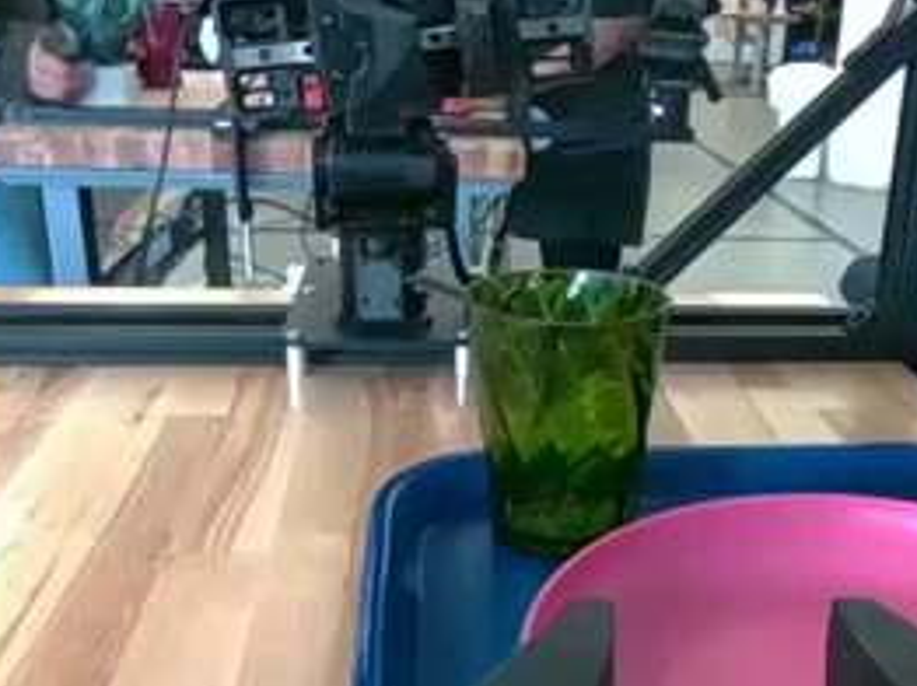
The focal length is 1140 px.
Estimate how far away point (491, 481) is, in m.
0.520
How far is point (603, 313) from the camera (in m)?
0.510
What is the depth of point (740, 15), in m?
4.496
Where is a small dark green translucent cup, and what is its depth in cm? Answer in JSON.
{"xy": [579, 488], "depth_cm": 49.6}
